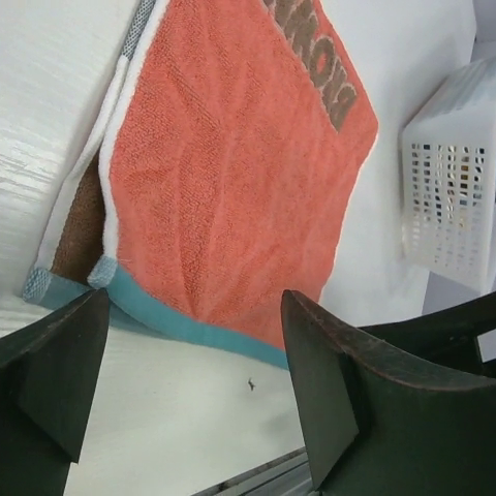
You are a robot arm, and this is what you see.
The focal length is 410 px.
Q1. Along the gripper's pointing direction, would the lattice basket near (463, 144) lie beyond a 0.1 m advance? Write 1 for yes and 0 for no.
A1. 1

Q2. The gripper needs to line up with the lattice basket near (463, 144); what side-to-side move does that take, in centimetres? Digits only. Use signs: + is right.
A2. +27.3

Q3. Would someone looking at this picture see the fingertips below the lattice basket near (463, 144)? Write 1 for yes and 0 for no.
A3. 1

